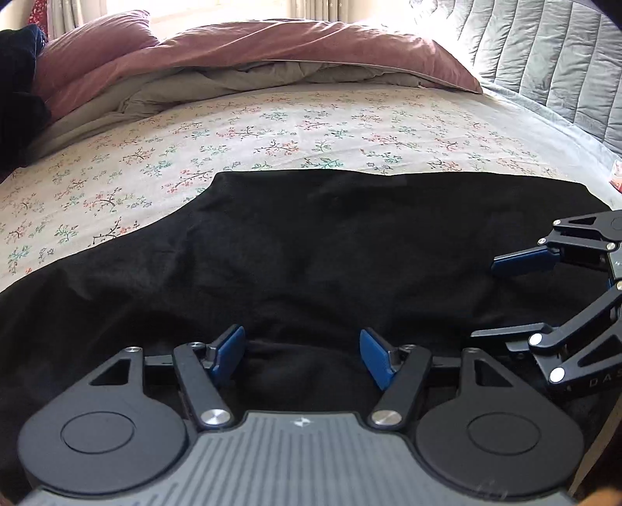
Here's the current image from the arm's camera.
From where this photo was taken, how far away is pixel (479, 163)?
Around 32.4 cm.
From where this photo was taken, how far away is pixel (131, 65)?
Around 45.6 cm.
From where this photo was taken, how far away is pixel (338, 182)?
Around 24.7 cm.
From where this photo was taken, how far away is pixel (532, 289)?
Around 16.9 cm.
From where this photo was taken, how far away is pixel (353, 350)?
Around 14.3 cm.
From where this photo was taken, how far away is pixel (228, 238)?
Around 19.8 cm.
